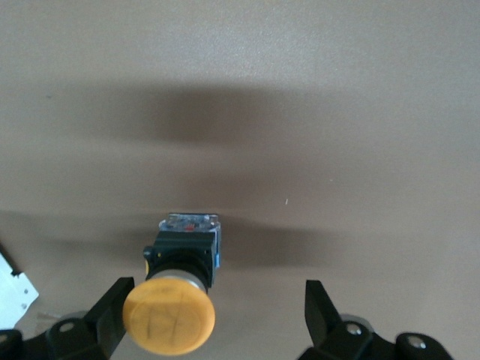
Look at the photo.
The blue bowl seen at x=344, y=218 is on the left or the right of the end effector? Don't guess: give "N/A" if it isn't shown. N/A
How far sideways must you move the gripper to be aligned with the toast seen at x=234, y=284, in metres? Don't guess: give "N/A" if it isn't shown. N/A
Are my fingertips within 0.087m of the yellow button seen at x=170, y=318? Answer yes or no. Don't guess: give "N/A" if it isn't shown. Yes
